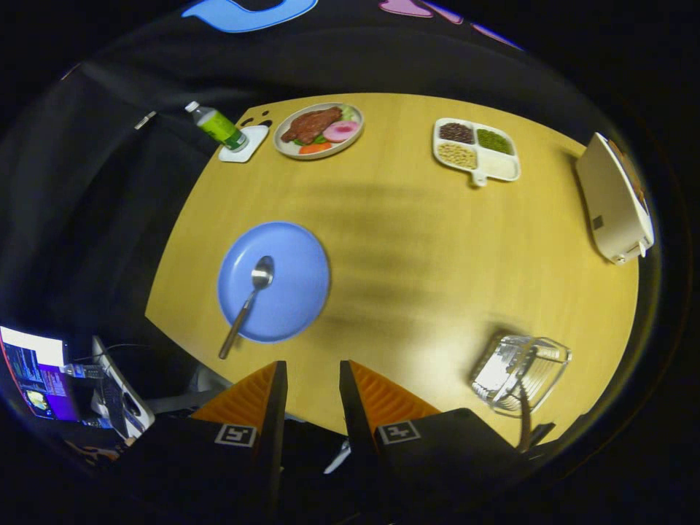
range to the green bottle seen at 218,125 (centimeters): 41.1
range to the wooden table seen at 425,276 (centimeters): 32.4
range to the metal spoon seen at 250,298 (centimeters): 36.3
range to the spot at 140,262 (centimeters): 70.6
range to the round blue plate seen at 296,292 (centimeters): 35.4
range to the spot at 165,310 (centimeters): 42.0
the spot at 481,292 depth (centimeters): 29.6
